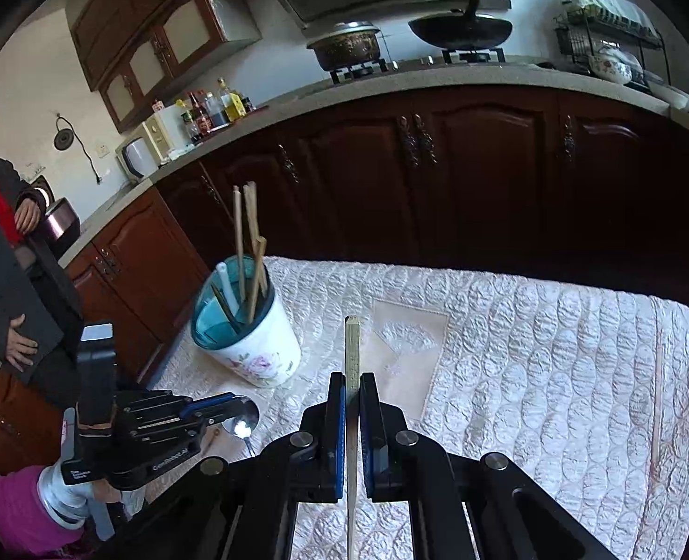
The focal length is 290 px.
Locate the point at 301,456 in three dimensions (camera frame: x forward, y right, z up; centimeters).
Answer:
(7.1, -1.2, -5.0)

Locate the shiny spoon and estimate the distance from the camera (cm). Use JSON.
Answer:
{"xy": [245, 420], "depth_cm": 25.3}

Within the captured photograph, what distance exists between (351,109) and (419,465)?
32.58 inches

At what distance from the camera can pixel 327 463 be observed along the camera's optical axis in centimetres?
7.0

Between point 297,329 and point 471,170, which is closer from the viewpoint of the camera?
point 297,329

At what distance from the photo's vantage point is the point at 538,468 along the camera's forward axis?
0.184 metres

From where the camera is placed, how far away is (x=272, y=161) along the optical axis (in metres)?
0.901

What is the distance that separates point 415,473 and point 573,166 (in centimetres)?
86.4

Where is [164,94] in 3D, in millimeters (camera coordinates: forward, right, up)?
(1144, -1005, 1086)

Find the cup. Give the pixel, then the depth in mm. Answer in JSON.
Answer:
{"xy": [259, 347], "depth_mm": 306}

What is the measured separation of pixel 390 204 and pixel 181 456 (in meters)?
0.860

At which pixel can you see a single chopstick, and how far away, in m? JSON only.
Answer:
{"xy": [353, 342], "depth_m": 0.105}

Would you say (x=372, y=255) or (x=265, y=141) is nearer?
(x=265, y=141)

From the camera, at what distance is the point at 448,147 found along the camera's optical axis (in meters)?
0.687

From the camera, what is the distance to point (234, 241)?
49.32 inches

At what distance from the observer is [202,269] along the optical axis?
4.789 ft

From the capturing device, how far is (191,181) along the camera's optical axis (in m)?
1.060

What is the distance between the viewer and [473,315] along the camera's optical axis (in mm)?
309

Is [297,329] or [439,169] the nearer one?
[297,329]

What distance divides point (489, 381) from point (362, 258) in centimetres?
84.1
